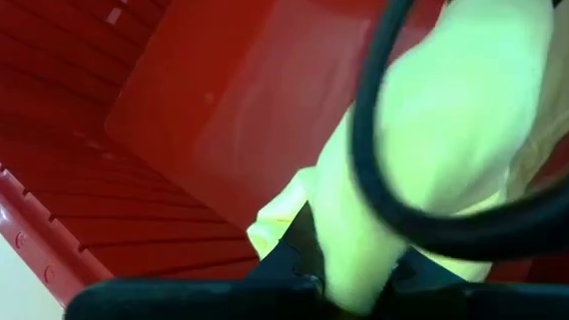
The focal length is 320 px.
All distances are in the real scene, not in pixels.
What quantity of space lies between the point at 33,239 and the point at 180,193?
0.601 feet

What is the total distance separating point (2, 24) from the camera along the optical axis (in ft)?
1.075

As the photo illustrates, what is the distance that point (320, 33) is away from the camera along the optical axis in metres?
0.351

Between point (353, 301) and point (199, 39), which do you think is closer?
point (353, 301)

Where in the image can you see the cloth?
(451, 129)

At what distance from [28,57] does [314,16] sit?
0.314 m

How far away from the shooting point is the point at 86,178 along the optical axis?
0.259 meters

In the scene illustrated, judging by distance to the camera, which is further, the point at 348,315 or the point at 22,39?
the point at 22,39

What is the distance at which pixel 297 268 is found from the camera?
2.45 inches

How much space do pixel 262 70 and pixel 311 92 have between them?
69mm

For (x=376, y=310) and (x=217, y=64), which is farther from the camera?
(x=217, y=64)

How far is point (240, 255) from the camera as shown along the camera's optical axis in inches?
10.11

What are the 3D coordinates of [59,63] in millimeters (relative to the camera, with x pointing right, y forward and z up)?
(-259, 377, 112)

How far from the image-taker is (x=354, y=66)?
33.0cm

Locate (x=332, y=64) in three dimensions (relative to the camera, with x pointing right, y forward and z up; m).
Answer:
(0.051, 0.339, 0.101)

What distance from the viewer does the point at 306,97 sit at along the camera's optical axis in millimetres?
343

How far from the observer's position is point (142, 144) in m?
0.415

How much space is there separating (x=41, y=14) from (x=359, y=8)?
33.6 centimetres
